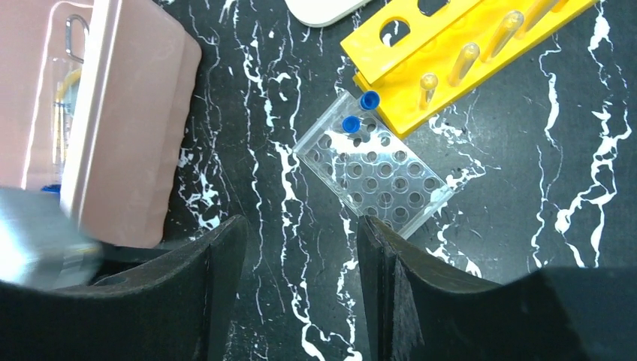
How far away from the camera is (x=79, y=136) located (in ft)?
0.76

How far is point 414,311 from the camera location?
6.8 cm

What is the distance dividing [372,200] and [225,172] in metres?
0.17

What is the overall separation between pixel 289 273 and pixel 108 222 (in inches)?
7.00

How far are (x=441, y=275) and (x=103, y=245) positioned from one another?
19.4 cm

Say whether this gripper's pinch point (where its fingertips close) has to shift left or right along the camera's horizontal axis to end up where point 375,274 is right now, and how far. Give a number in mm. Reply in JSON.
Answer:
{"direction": "right", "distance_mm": 27}

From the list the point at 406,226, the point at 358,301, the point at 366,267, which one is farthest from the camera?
the point at 358,301

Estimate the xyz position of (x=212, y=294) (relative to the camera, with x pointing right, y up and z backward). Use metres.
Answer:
(-0.032, -0.034, -0.098)

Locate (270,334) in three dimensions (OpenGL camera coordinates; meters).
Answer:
(-0.054, -0.166, -0.358)

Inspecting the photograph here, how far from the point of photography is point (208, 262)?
94 mm

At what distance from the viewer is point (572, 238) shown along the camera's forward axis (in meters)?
0.28

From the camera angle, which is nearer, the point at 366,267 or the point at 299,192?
the point at 366,267

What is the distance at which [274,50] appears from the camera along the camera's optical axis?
0.34m

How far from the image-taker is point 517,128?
29.0 cm

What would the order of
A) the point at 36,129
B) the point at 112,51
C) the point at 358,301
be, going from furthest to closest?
the point at 36,129, the point at 358,301, the point at 112,51

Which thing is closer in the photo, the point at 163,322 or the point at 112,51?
the point at 163,322

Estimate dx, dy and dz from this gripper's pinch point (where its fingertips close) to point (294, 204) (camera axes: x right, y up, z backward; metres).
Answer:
(-0.017, -0.005, -0.196)

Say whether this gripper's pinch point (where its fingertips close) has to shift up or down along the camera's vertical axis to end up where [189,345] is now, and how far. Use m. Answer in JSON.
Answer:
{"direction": "down", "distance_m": 0.023}

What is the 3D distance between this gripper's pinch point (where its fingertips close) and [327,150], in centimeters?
16.3

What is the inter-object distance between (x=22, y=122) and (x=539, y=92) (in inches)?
20.71

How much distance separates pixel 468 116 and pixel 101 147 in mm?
313

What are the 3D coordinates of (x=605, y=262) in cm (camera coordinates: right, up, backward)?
(24.6, -6.7, -27.7)

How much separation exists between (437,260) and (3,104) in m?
0.45

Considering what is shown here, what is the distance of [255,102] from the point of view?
1.157 feet

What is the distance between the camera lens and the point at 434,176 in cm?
28.0

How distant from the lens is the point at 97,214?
0.27 meters

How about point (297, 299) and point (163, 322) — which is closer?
point (163, 322)
